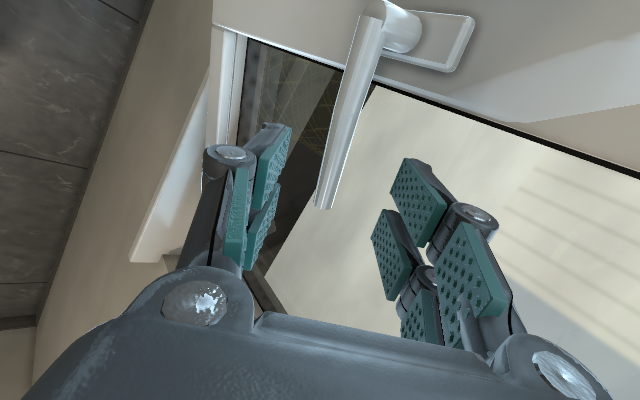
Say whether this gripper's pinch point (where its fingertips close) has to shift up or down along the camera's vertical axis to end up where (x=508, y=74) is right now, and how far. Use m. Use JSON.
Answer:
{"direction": "up", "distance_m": 0.066}

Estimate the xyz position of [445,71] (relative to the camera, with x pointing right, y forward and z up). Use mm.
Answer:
(73, 159, 74)

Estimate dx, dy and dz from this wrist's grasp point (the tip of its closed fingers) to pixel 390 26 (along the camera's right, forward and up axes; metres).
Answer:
(0.030, 0.017, 0.094)

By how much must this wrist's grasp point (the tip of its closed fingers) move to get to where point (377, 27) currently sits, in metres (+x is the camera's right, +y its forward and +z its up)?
(0.023, 0.015, 0.092)

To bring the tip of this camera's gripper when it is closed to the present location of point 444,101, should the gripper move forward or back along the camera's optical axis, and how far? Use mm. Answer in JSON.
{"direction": "forward", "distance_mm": 39}

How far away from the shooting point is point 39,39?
45.07 inches

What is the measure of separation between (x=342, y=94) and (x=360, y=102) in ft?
0.038

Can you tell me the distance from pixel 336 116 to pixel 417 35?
0.065 metres

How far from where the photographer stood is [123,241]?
0.871 meters

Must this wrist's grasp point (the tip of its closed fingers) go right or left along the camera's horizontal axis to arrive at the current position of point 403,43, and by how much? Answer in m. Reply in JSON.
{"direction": "right", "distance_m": 0.041}

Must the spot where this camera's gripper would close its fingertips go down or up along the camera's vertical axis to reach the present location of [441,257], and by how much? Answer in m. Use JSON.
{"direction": "down", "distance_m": 0.018}

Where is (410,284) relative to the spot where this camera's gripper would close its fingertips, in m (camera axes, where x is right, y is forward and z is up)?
(0.028, -0.022, -0.032)

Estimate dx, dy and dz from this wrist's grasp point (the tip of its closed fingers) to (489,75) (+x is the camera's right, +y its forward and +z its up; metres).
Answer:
(0.084, 0.018, 0.068)

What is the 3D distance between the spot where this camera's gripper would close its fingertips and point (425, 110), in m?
2.322

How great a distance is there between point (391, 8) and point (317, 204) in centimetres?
12.5

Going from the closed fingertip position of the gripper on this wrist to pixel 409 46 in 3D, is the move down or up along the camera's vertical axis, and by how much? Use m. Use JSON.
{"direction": "up", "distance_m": 0.093}

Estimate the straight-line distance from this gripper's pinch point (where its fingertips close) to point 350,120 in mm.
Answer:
65

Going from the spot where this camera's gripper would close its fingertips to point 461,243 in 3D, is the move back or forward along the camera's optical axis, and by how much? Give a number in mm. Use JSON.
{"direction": "back", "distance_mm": 51}

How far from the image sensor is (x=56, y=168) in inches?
55.19

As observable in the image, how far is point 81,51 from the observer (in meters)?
1.235
